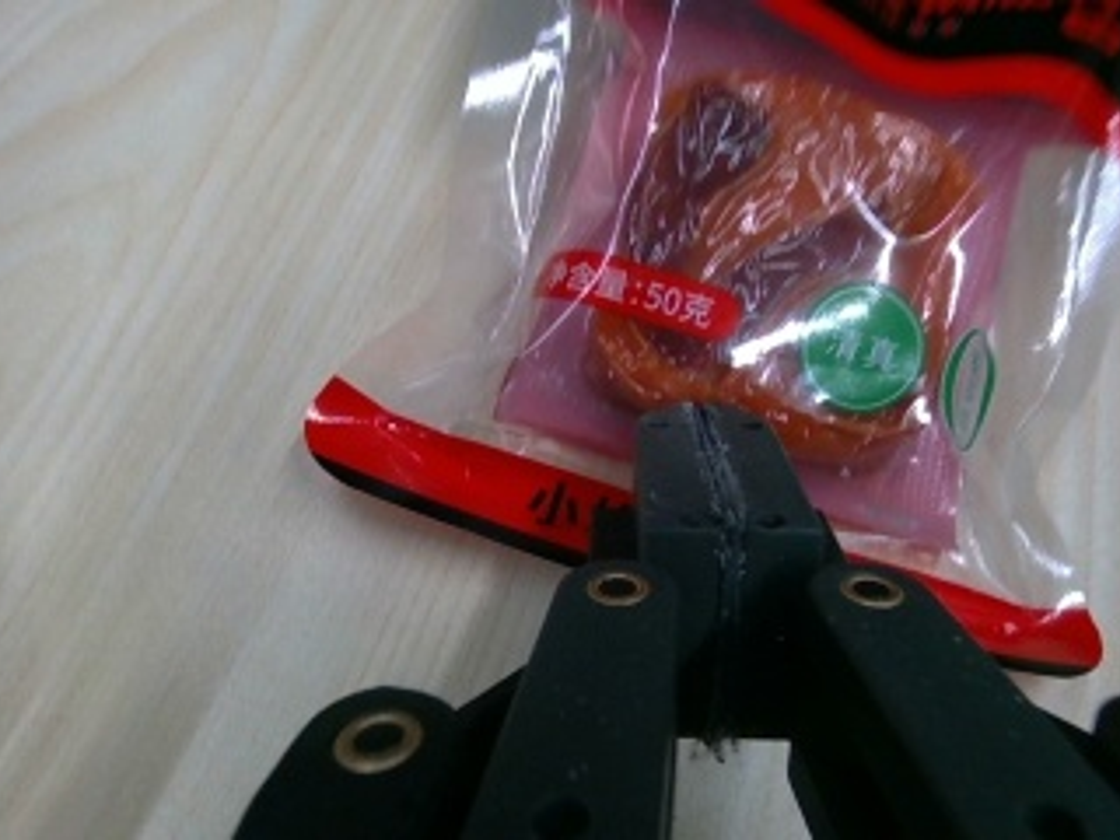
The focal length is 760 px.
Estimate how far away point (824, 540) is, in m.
0.07
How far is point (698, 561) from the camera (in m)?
0.07
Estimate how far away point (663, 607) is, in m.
0.06
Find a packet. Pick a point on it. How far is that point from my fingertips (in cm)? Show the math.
Where the fingertips would meet: at (694, 470), depth: about 11.4 cm
Packet: at (726, 239), depth: about 11.7 cm
Forward = object depth - fingertip depth = 11.7 - 11.4 = 0.3 cm
Right of the fingertips: about 0.5 cm
Down from the fingertips: about -3.5 cm
Distance = sqrt(forward^2 + right^2 + down^2) = sqrt(0.3^2 + 0.5^2 + (-3.5)^2) = 3.5 cm
